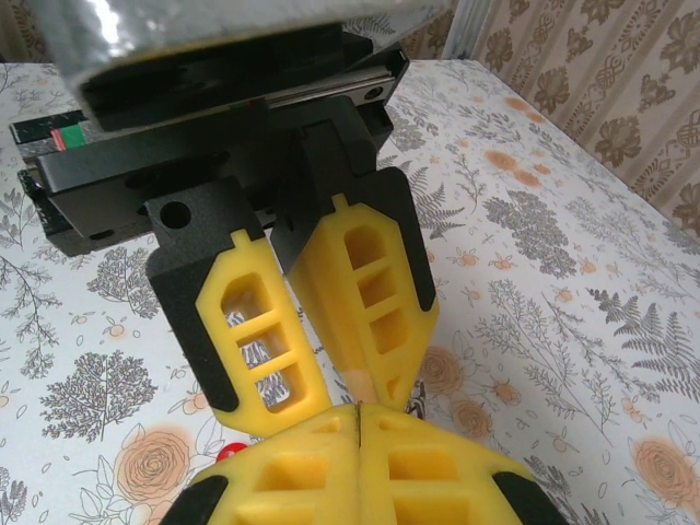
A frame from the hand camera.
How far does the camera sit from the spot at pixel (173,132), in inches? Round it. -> It's 4 inches away.
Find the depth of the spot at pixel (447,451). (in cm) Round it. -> 7 centimetres from the camera.
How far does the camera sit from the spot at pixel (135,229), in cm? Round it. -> Maybe 11 centimetres.
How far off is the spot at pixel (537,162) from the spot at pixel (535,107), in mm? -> I'd say 210 millimetres.
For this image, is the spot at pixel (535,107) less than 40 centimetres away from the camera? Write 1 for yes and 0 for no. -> 0
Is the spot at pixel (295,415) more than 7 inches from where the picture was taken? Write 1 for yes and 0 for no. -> 0
